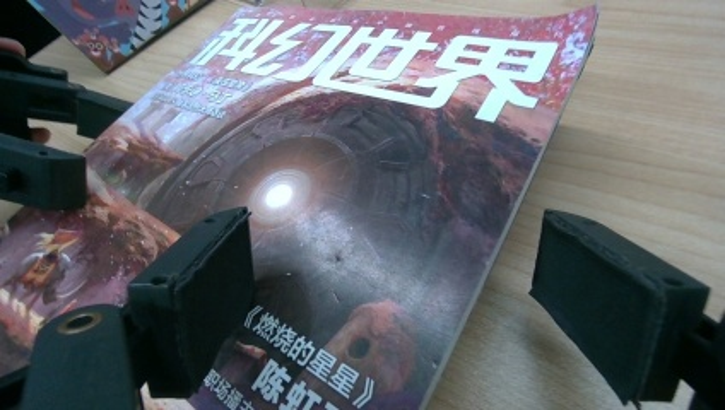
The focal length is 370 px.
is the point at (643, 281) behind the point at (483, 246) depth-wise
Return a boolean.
False
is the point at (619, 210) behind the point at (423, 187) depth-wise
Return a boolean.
True
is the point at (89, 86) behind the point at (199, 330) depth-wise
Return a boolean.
True
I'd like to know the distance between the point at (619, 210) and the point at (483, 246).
About 0.071 metres.
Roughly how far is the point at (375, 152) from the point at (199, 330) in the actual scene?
About 0.072 metres.
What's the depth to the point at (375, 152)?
About 0.116 metres.
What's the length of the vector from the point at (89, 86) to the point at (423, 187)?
About 0.359 metres.
